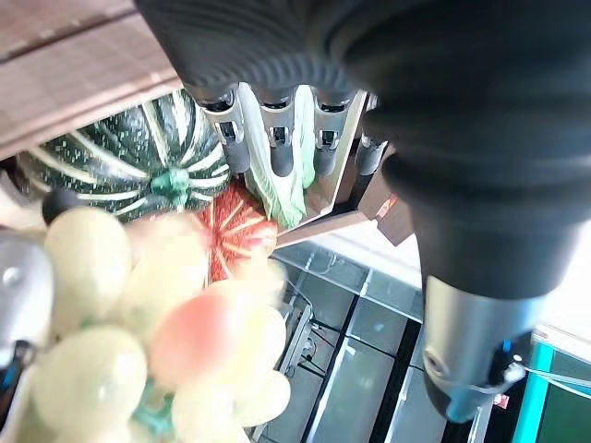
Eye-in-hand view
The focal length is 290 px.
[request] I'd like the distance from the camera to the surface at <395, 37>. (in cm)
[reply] 4.3 centimeters.
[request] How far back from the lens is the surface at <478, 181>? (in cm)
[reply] 4.9 centimeters.
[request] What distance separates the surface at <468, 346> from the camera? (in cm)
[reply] 7.3 centimeters.
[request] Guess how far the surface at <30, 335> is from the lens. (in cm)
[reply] 9.0 centimeters.
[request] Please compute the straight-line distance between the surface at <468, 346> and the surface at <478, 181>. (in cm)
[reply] 4.6 centimeters.
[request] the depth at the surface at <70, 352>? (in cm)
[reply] 9.4 centimeters.
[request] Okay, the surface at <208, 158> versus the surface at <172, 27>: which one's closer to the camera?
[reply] The surface at <172, 27>.
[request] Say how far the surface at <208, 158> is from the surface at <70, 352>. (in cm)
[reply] 26.9 centimeters.
